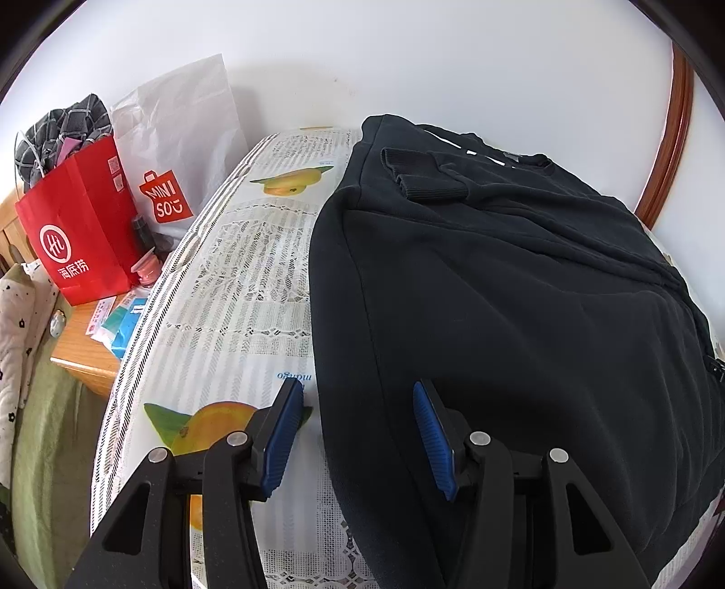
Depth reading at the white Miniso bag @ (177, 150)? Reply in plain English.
It's roughly 29.1 cm from the lens.
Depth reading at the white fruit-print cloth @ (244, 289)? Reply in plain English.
It's roughly 16.3 cm from the lens.
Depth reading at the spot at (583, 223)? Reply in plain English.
It's roughly 23.9 cm from the lens.
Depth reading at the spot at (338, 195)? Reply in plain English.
It's roughly 18.8 cm from the lens.
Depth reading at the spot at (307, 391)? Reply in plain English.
It's roughly 12.6 cm from the lens.
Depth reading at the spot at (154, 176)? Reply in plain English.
It's roughly 30.0 cm from the lens.
